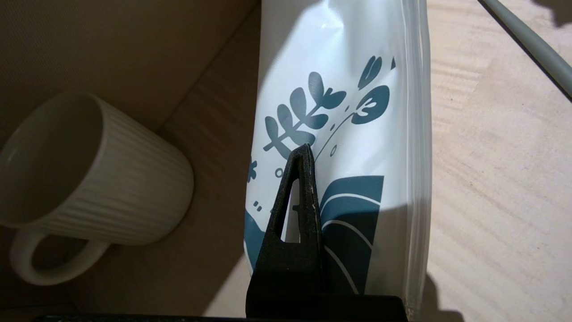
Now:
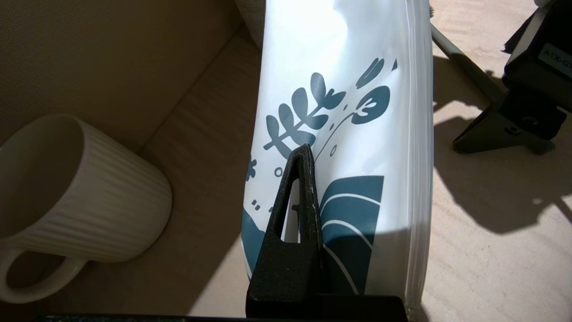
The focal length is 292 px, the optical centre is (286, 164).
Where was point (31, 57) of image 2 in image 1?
[44, 29]
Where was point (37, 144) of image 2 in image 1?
[55, 123]
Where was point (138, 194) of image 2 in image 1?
[160, 177]
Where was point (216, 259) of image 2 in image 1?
[241, 246]
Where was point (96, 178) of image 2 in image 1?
[116, 161]
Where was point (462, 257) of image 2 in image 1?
[514, 253]
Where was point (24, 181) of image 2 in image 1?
[44, 162]
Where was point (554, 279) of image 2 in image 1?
out of view
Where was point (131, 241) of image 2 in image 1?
[154, 225]
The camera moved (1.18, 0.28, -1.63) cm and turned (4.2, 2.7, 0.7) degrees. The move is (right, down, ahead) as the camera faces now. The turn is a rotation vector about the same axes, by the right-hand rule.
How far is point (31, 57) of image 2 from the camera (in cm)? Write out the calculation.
In image 1: (44, 29)
Lens distortion: small
With the camera's turn undone = (44, 29) rotated by (-4.2, -2.7, -0.7) degrees = (26, 52)
Disparity in x = 26 - 31 = -5 px, too small to triangulate
Depth by eye ≈ 19.4 cm
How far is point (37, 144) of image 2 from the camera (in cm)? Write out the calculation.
In image 1: (55, 123)
Lens distortion: small
With the camera's turn undone = (55, 123) rotated by (-4.2, -2.7, -0.7) degrees = (33, 146)
Disparity in x = 33 - 37 = -4 px, too small to triangulate
Depth by eye ≈ 20.7 cm
